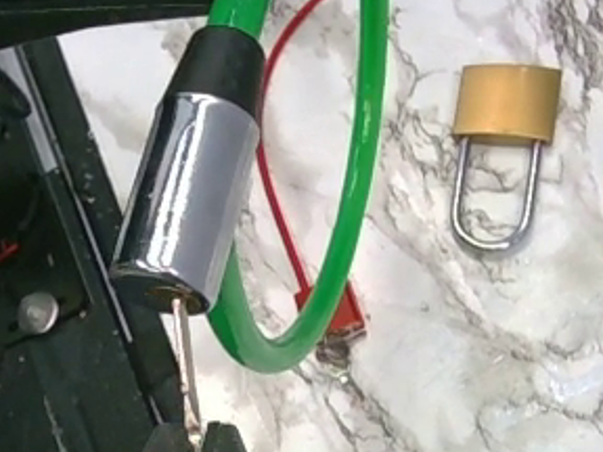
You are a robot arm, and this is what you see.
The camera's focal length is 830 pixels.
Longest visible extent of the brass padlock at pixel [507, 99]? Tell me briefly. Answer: 10.9 cm end to end.
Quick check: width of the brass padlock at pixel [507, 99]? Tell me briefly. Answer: Close to 4.6 cm.
